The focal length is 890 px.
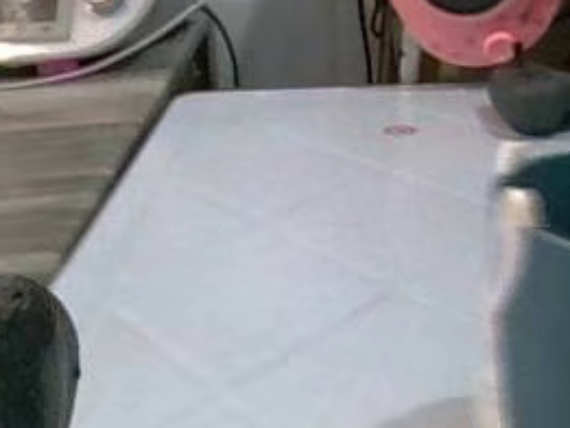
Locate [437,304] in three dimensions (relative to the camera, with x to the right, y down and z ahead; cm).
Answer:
(6.6, 3.9, 37.9)

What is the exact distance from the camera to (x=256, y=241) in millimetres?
454

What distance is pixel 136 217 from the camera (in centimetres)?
49.2

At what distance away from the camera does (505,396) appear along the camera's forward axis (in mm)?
240

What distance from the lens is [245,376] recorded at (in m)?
0.33

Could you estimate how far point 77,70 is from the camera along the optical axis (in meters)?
0.79

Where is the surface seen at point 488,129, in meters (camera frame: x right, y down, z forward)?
(0.138, -0.057, 0.606)

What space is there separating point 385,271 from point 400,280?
0.035ft

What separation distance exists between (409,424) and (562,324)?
10.0 cm

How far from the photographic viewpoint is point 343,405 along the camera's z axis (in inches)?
12.37

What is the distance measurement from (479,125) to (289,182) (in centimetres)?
16.3

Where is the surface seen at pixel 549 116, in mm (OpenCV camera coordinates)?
(170, -62, 574)

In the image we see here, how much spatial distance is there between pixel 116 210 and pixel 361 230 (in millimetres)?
143

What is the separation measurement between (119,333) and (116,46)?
49.0cm

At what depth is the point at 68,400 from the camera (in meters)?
0.10

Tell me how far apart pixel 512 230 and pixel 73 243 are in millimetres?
296

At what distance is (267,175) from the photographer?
0.55 meters

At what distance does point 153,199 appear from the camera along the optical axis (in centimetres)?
51.5
